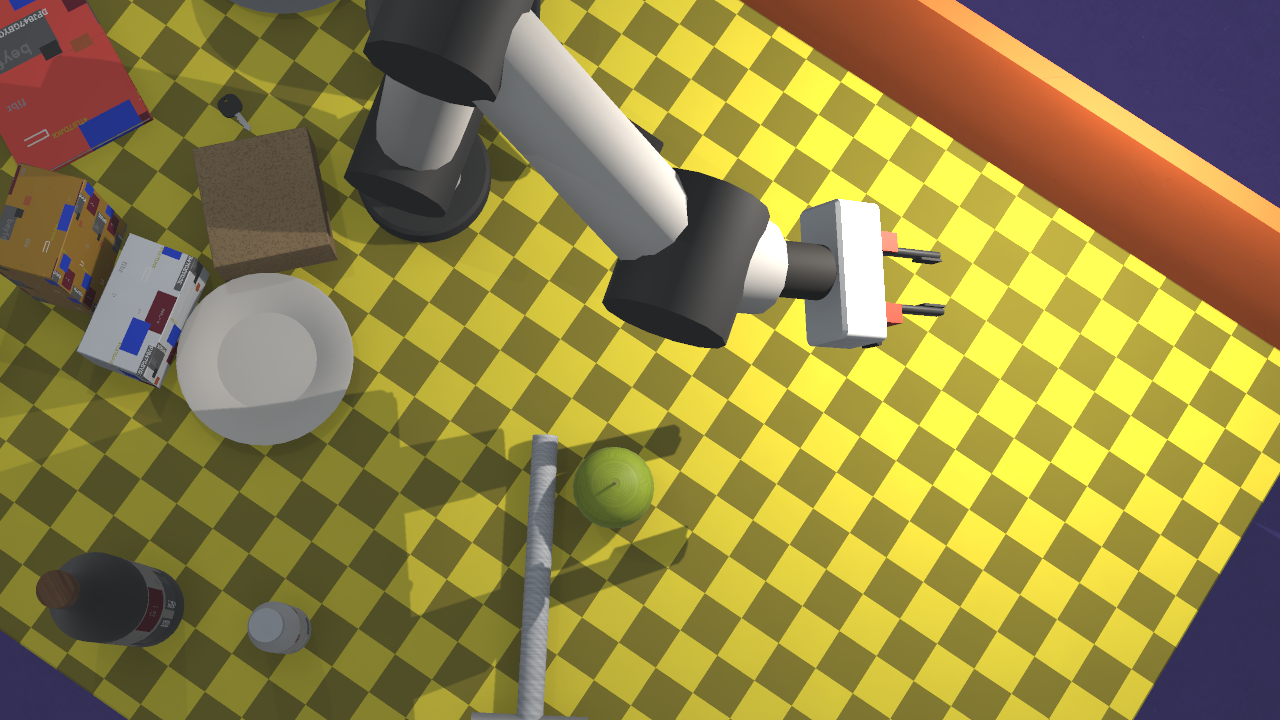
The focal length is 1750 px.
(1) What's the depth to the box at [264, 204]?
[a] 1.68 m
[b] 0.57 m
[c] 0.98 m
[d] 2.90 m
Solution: a
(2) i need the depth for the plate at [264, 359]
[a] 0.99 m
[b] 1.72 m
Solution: b
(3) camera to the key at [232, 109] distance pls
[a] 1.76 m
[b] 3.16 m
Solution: a
